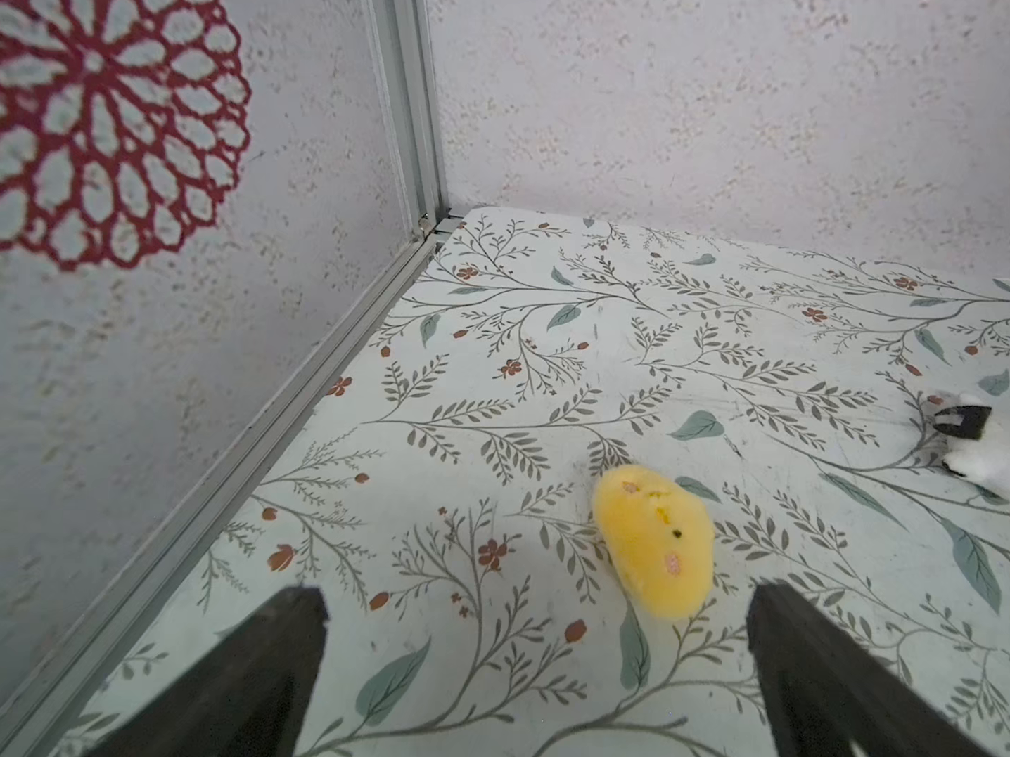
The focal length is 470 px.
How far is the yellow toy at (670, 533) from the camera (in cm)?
20.0
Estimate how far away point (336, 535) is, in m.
0.221
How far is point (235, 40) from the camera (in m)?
0.274
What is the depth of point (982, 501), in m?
0.234
